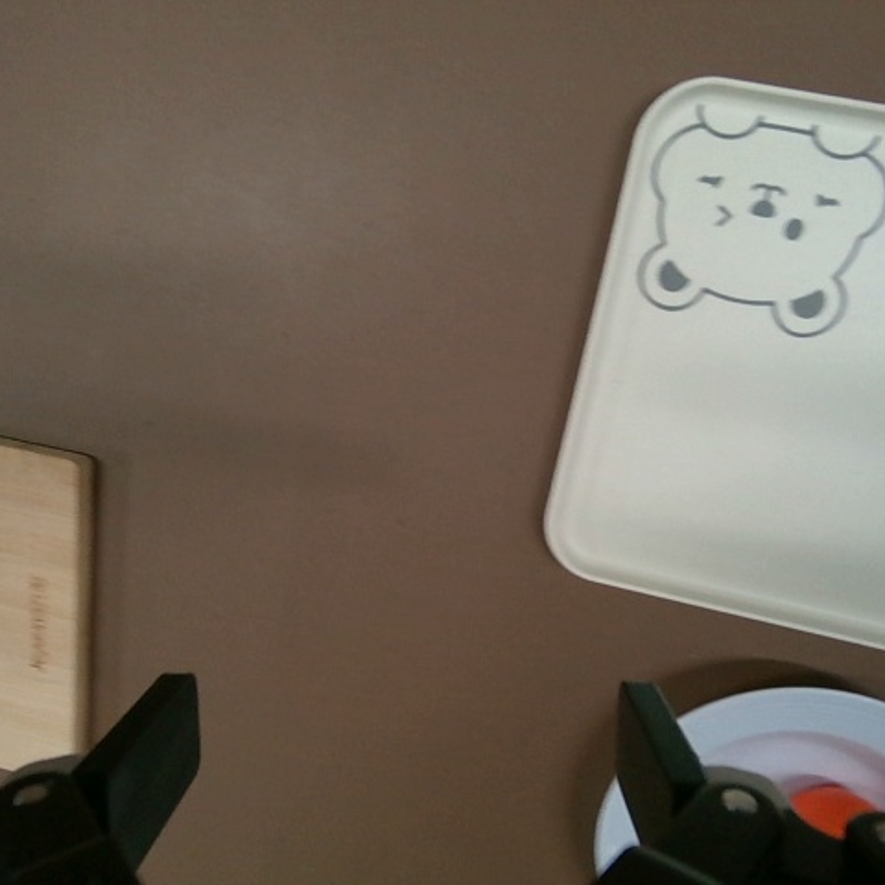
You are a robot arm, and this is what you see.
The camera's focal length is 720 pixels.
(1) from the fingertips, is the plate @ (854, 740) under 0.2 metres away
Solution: no
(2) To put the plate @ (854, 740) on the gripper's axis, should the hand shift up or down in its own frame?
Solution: down
